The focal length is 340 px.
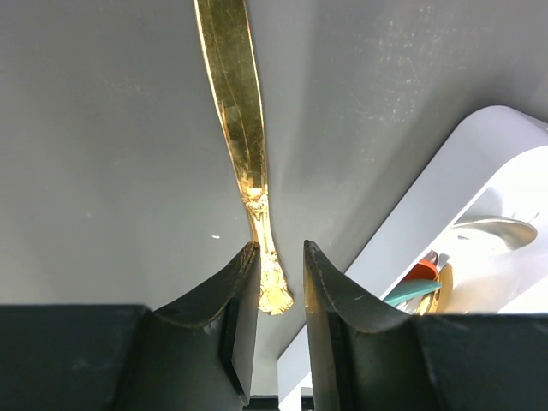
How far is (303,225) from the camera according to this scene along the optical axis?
190mm

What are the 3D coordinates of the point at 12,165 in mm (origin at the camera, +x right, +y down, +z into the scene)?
(-127, -19, 158)

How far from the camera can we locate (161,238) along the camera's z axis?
192 mm

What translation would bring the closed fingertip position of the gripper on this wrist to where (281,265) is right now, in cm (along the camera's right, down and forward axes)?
(0.1, 1.9, 6.3)

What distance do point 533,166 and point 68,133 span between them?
218 millimetres

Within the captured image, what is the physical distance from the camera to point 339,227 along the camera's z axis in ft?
0.629

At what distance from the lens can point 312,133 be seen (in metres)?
0.153

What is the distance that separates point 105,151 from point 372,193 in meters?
0.133

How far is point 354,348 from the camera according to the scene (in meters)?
0.049

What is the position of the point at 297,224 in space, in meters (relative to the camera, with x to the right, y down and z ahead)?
(0.011, 0.011, 0.189)

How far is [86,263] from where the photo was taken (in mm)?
203

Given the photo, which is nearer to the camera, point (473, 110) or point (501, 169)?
point (501, 169)

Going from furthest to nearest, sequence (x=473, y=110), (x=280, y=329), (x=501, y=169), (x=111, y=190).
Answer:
(x=280, y=329) > (x=111, y=190) > (x=473, y=110) > (x=501, y=169)

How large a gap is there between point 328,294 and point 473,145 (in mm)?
99

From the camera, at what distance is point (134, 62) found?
130 mm

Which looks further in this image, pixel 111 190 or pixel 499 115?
pixel 111 190

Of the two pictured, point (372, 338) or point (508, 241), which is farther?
point (508, 241)

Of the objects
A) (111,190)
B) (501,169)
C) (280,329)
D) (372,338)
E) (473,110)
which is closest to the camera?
(372,338)

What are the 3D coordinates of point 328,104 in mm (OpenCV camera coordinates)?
(22, -44, 145)

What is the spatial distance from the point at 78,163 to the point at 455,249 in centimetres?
20.6

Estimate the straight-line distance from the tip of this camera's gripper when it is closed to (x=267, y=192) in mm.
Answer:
37

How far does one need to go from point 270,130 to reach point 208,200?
52mm

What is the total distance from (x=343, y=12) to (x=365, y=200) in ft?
0.302

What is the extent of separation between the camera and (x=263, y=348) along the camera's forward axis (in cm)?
27.9

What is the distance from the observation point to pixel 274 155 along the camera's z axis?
0.160 metres

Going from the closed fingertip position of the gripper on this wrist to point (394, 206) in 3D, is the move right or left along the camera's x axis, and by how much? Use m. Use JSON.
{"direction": "right", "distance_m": 0.063}

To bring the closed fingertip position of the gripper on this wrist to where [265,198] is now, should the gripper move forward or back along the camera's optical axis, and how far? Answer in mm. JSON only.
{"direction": "forward", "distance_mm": 27}
